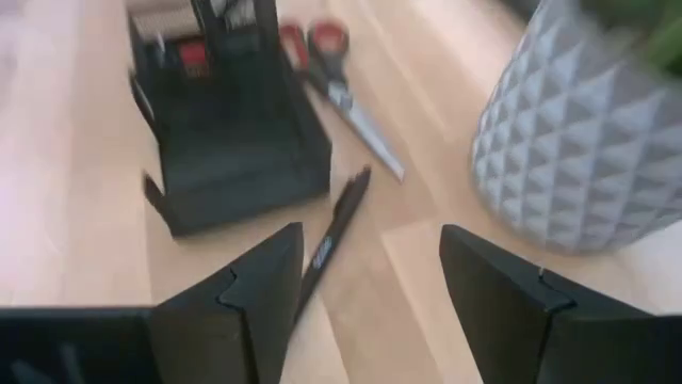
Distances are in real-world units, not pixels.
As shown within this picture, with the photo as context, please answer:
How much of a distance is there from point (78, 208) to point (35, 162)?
56 mm

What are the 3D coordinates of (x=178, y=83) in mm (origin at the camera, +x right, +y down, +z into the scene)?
(-122, -81, 258)

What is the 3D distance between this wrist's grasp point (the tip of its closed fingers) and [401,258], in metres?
0.111

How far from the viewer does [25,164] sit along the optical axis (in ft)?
0.775

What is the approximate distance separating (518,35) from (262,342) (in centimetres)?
38.9

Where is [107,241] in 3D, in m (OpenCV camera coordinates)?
(-0.143, 0.031, 0.210)

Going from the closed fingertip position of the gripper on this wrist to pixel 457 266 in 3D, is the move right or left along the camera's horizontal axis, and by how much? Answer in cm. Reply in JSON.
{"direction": "right", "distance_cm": 2.1}

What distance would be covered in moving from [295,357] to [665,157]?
0.632 feet

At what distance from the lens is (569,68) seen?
150 mm

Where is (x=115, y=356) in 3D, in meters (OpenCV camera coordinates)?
(-0.023, 0.017, 0.035)

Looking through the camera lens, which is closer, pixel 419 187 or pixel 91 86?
pixel 419 187

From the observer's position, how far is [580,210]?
18.5cm

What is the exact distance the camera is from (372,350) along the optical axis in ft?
0.608

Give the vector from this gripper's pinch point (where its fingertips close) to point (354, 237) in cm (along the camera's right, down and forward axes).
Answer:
(-0.2, 1.1, 11.1)

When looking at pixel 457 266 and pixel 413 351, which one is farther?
pixel 413 351

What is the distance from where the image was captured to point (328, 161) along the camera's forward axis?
0.229 m

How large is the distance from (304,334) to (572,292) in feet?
0.501

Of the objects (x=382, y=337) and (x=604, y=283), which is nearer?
(x=382, y=337)

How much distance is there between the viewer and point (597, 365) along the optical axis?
4.8cm

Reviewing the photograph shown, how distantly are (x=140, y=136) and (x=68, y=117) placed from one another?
61 mm

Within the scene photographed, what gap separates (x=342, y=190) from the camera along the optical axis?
0.239 meters

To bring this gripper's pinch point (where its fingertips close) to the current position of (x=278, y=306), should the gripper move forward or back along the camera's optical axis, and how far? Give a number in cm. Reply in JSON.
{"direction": "back", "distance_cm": 3.0}

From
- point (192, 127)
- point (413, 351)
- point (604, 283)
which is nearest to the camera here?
point (413, 351)

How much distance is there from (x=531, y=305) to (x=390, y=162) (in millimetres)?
192

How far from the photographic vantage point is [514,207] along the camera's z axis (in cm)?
21.7

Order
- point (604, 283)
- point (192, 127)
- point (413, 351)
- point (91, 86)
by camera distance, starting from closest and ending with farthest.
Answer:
point (413, 351)
point (604, 283)
point (192, 127)
point (91, 86)

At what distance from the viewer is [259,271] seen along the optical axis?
7.2 cm
